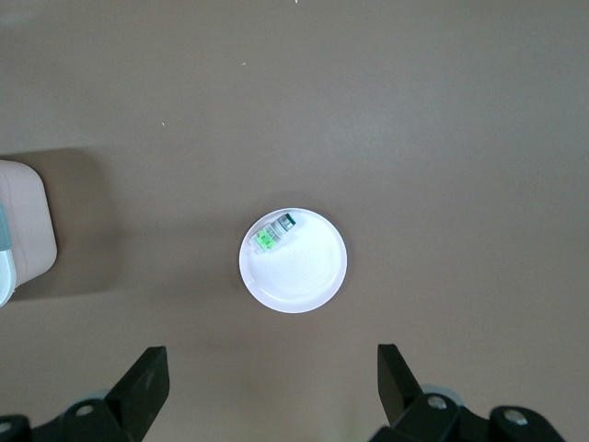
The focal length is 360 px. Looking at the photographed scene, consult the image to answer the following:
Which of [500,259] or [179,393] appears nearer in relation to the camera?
[500,259]

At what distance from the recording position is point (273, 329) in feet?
2.124

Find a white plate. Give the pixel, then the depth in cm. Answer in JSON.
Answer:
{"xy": [304, 286], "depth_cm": 63.1}

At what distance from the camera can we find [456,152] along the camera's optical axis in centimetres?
59.7

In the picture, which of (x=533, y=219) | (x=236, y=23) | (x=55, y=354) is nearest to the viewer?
(x=236, y=23)

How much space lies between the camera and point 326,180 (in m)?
0.607

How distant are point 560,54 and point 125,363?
3.030 feet

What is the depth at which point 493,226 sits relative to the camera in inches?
24.19

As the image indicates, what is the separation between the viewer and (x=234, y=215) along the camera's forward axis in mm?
618

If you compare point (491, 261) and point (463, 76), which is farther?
point (491, 261)

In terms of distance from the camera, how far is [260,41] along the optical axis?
576mm

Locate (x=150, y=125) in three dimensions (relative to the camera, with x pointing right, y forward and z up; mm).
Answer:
(-246, 597, 163)

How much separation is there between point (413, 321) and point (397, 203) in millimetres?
217

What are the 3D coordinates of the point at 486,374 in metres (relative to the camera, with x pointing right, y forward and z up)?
(0.353, 0.655, -0.282)

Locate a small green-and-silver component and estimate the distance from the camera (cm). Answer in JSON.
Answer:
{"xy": [273, 233], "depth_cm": 59.4}

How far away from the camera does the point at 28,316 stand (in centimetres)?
65.0

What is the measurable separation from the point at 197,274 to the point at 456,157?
49.2 cm

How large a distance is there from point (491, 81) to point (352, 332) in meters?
0.489

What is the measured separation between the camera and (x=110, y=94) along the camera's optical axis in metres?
0.591
